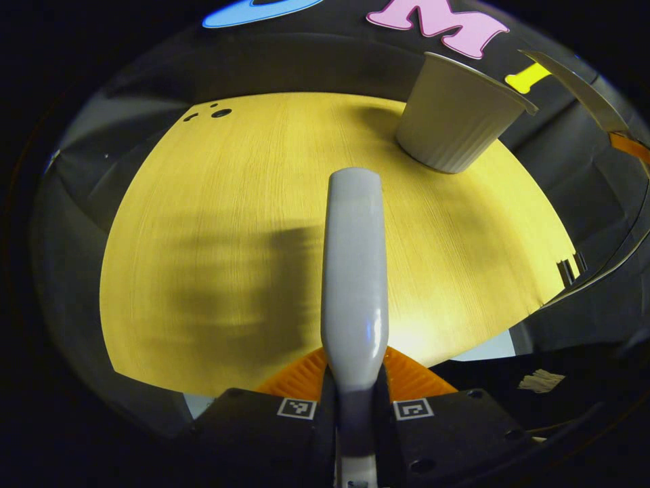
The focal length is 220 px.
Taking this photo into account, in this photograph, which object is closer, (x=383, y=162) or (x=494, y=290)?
(x=494, y=290)

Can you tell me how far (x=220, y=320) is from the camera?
8.12 inches

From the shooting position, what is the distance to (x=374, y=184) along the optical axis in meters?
0.137

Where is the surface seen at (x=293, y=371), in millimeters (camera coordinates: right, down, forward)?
(-21, 81, 103)

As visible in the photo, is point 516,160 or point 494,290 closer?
point 494,290

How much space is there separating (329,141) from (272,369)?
0.409m

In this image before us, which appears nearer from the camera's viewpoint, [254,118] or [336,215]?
[336,215]

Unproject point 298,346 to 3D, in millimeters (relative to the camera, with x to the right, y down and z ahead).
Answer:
(-31, 120, 202)

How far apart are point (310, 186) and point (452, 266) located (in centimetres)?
24.2

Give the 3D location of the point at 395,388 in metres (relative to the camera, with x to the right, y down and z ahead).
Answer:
(0.031, 0.081, 0.080)

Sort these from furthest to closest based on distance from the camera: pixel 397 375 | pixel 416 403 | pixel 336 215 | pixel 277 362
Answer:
pixel 277 362 → pixel 336 215 → pixel 397 375 → pixel 416 403

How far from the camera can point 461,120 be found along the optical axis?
223mm

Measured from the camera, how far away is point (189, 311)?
206mm

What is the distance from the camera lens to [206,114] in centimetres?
40.3

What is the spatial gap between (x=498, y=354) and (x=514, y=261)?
1.270 meters

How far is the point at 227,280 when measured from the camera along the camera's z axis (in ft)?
0.753

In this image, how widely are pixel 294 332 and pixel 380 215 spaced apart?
0.164 metres

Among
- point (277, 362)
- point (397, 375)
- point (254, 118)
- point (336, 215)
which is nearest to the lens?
point (397, 375)

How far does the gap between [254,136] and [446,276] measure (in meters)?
0.427

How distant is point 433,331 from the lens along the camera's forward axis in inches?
8.57

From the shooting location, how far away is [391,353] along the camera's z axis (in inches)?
4.62

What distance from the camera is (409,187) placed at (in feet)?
1.068

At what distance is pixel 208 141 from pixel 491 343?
1.694 m
